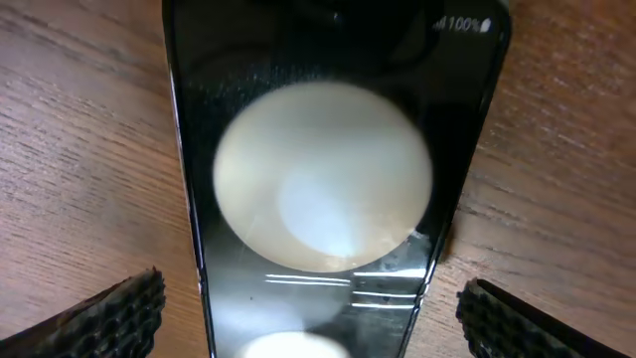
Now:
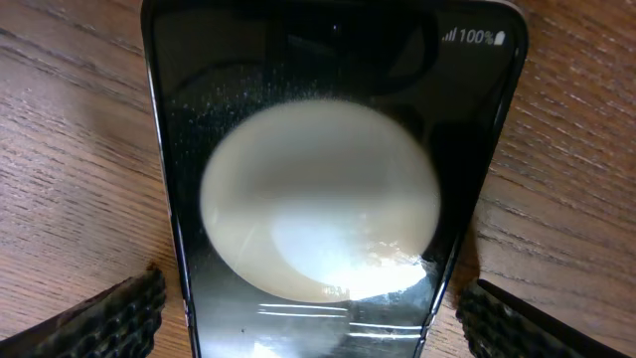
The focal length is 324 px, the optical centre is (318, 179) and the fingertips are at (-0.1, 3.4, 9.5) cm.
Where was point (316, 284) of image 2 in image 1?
[318, 254]
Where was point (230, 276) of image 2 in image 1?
[239, 247]
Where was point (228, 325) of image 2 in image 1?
[237, 294]
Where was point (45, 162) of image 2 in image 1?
[72, 141]
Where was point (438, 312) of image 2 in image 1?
[431, 283]
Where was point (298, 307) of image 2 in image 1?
[303, 278]
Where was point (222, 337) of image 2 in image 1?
[231, 304]
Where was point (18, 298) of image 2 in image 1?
[46, 268]
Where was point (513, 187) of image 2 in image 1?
[501, 166]
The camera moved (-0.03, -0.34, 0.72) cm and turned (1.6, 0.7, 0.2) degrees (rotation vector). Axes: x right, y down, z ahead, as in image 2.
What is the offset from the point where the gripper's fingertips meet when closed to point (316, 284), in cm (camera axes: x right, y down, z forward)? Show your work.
Same point in image 1: (318, 254)
Lens distortion: small
Corrected for the turn = (318, 254) rotated by (-1.6, -0.7, -0.2) degrees = (314, 264)
Parallax in y = 264 − 284 = -20 px
Pixels from centre = 264 − 179 = 85 px
Depth = (focal length × move down − pixels from centre × move ahead) / parallax = (324 × (-0.34) − 85 × 0.72) / (-20) = (-110.16 − 61.2) / (-20) = -171.36 / (-20) = 8.6 cm
Right of the camera = (x − centre x) × depth / focal length = (316 − 318) × 8.6 / 324 = -0.1 cm
Down from the camera = (y − centre y) × depth / focal length = (284 − 179) × 8.6 / 324 = 2.8 cm
From the fingertips = (right, down, depth) − fingertips = (-0.1, 2.8, 8.6) − (-0.1, 3.4, 9.5) = (0.0, -0.6, -0.9) cm
Would closing now pinch that exact spot? yes
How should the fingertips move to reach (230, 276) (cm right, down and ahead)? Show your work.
Same point in image 1: (239, 247)
Lens distortion: small
Corrected for the turn = (239, 247) rotated by (-1.6, -0.7, -0.2) degrees = (235, 257)
Parallax in y = 257 − 276 = -19 px
Pixels from centre = 257 − 179 = 78 px
Depth = (focal length × move down − pixels from centre × move ahead) / parallax = (324 × (-0.34) − 78 × 0.72) / (-19) = (-110.16 − 56.16) / (-19) = -166.32 / (-19) = 8.8 cm
Right of the camera = (x − centre x) × depth / focal length = (230 − 318) × 8.8 / 324 = -2.4 cm
Down from the camera = (y − centre y) × depth / focal length = (276 − 179) × 8.8 / 324 = 2.6 cm
From the fingertips = (right, down, depth) − fingertips = (-2.4, 2.6, 8.8) − (-0.1, 3.4, 9.5) = (-2.3, -0.8, -0.7) cm
Would closing now pinch that exact spot? maybe
